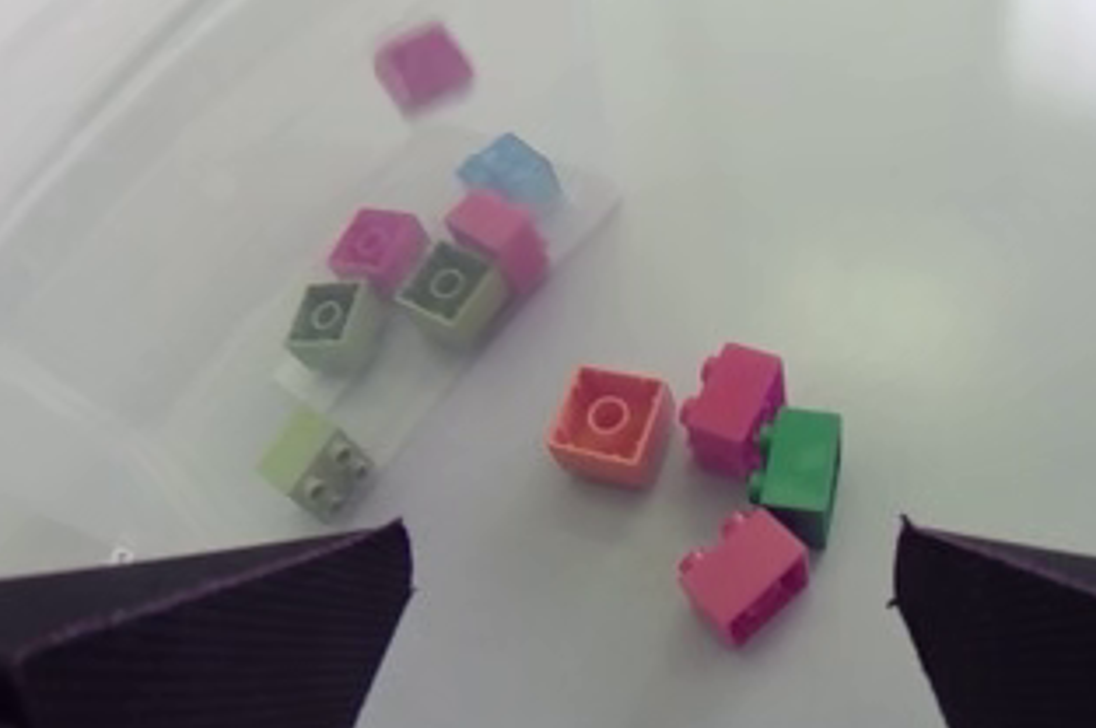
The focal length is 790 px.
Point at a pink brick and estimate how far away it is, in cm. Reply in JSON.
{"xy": [740, 575], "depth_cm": 20.7}
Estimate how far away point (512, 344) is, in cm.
30.7
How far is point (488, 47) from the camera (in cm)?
22.7
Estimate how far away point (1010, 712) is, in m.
0.074
